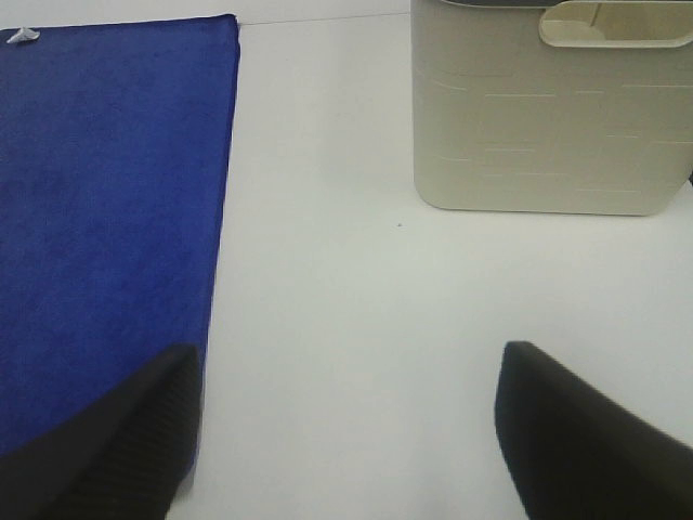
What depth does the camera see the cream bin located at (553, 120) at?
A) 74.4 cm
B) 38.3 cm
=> B) 38.3 cm
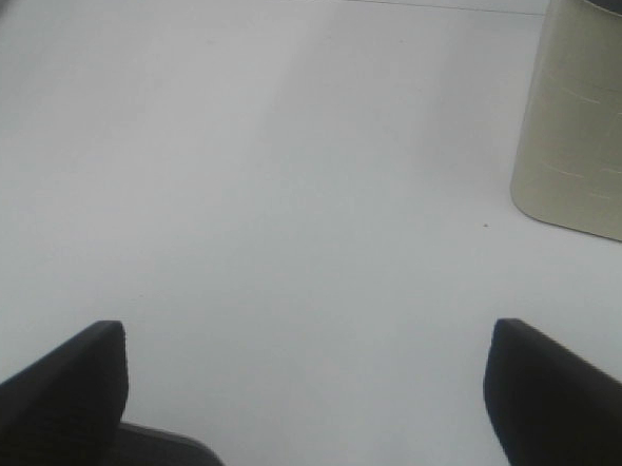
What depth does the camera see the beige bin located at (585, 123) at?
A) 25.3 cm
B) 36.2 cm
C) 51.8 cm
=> B) 36.2 cm
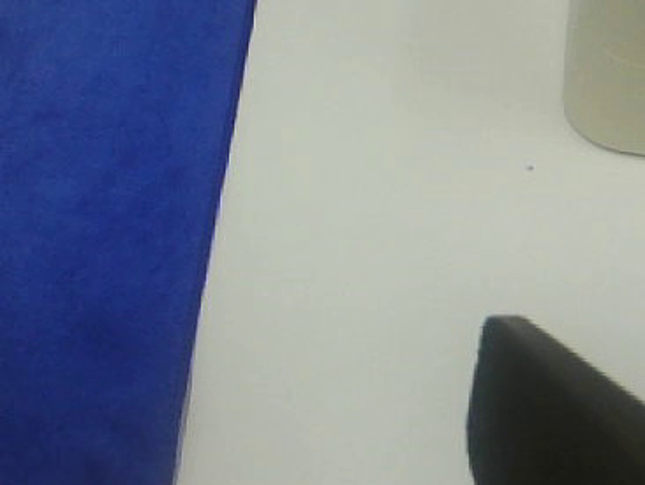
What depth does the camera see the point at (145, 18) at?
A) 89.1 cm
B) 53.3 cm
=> B) 53.3 cm
